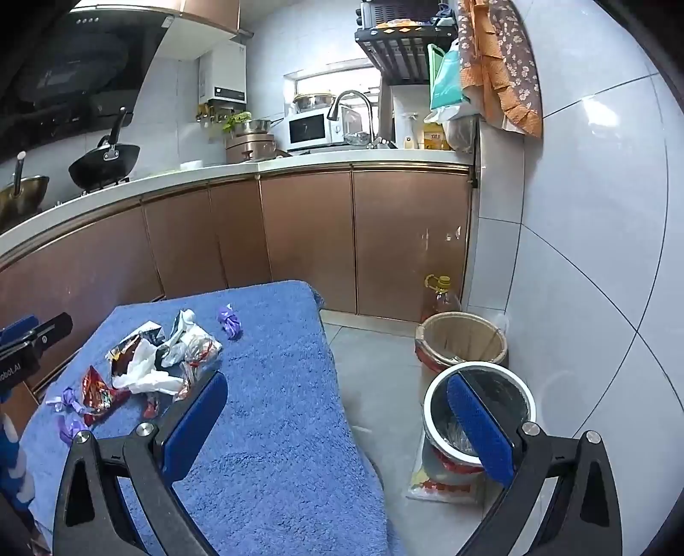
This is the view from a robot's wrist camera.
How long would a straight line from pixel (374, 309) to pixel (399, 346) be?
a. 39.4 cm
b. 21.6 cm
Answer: b.
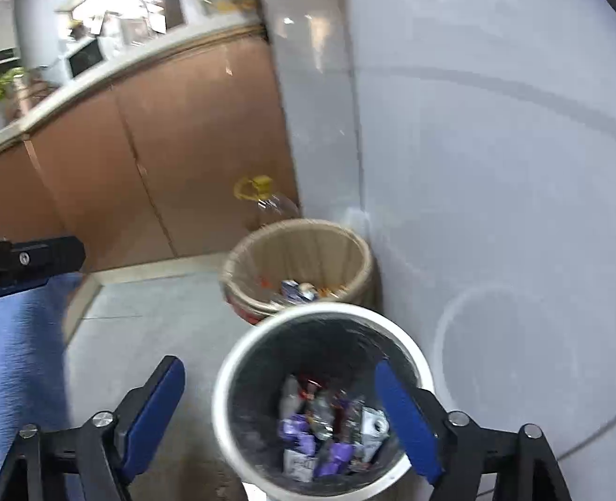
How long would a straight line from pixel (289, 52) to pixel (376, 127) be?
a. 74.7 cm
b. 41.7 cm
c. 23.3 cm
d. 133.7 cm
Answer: c.
